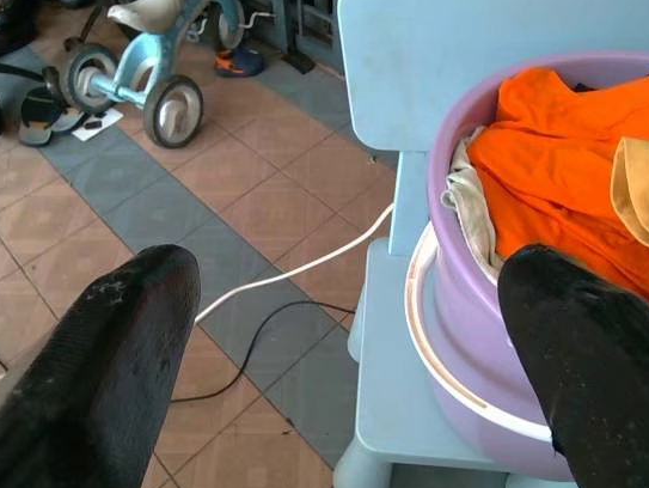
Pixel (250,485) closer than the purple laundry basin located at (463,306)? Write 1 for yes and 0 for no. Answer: 0
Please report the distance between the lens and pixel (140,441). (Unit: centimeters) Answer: 7.2 centimeters
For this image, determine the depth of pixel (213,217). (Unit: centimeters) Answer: 108.8 centimeters
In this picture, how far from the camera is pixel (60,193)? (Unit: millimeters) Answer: 1151 millimeters
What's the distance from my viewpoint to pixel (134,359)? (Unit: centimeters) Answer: 6.9 centimeters
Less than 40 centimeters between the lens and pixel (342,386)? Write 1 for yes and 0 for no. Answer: 0
